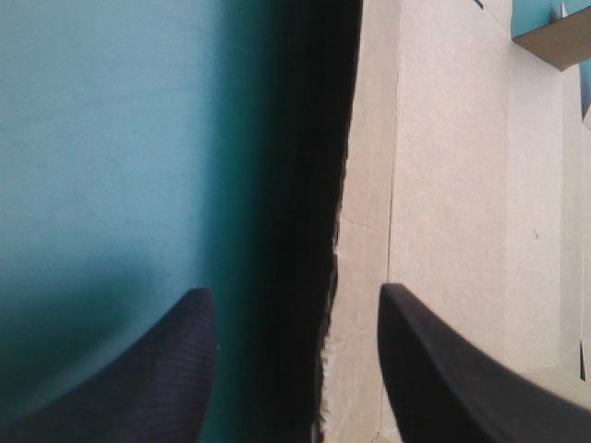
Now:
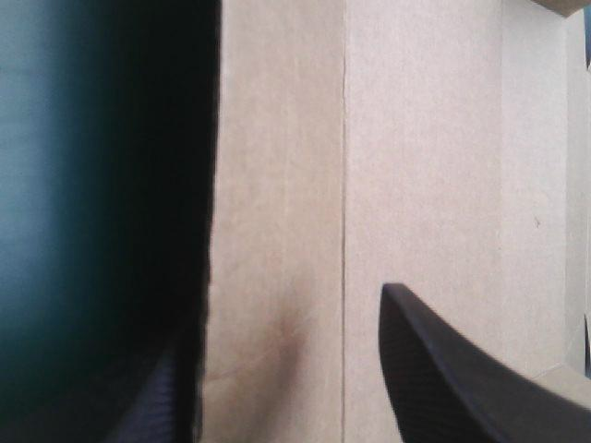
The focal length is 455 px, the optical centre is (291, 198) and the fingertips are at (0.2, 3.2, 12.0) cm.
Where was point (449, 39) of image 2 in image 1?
[468, 73]
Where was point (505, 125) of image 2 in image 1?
[510, 149]
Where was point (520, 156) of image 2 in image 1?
[522, 177]
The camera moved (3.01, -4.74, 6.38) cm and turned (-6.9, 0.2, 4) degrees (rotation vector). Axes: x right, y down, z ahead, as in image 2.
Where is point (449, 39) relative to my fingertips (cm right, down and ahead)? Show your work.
In image 1: (468, 73)
Lens distortion: small
Corrected for the turn = (468, 73) rotated by (6.9, -0.2, -4) degrees = (462, -1)
Disparity in y = -1 - 39 = -40 px
Pixels from centre = -1 - 198 = -199 px
Depth = (focal length · move down - pixels from centre · move ahead) / disparity = (455 · (-4.74) - (-199) · 6.38) / (-40) = (-2156.7 - (-1269.62)) / (-40) = -887.08 / (-40) = 22.2 cm
Right of the camera = (x - centre x) · depth / focal length = (449 - 291) · 22.2 / 455 = 7.7 cm
Down from the camera = (y - centre y) · depth / focal length = (39 - 198) · 22.2 / 455 = -7.8 cm
From the fingertips = (right, down, depth) - fingertips = (7.7, -7.8, 22.2) - (0.2, 3.2, 12.0) = (7.5, -11.0, 10.2) cm
Is that point where the fingertips would close? no
